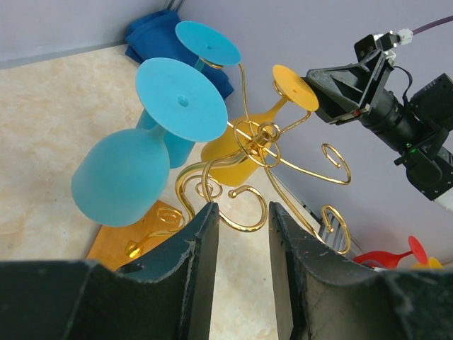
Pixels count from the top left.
<question>Which direction and how far sideways to align the fingertips with the gold curls at (260, 134) in cm?</question>
<answer>Right: 1.6 cm</answer>
<question>Robot, how far forward along the gripper's axis is the gold curls at (260, 134) from your fingertips?
A: 13.2 cm
B: 23.7 cm</question>
<answer>A: 13.2 cm</answer>
